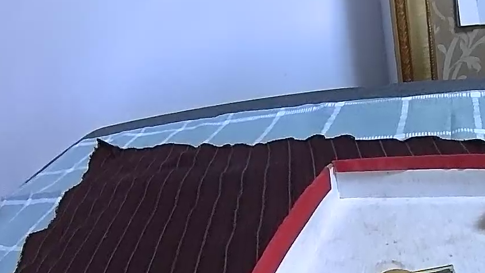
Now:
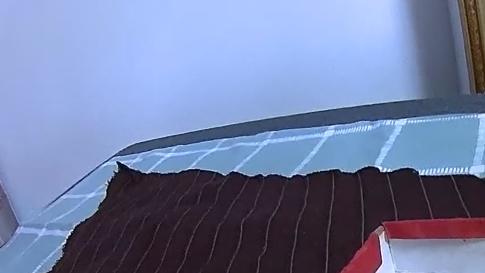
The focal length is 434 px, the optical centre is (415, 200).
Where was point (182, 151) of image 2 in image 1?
[152, 131]
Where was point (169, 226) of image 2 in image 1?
[156, 184]
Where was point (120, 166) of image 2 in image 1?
[100, 143]
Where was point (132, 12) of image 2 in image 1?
[100, 7]
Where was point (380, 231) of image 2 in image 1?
[330, 167]
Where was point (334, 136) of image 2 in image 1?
[285, 115]
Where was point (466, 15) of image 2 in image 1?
[396, 17]
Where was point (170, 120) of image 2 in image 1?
[131, 108]
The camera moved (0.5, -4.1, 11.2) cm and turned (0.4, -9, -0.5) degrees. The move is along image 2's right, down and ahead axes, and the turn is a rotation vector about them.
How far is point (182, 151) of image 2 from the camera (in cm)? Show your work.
Match in image 1: (152, 131)
Lens distortion: too large to triangulate
Estimated depth ≈ 55.5 cm
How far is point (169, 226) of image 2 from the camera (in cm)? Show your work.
Match in image 1: (156, 184)
Lens distortion: too large to triangulate
Estimated depth ≈ 34.9 cm
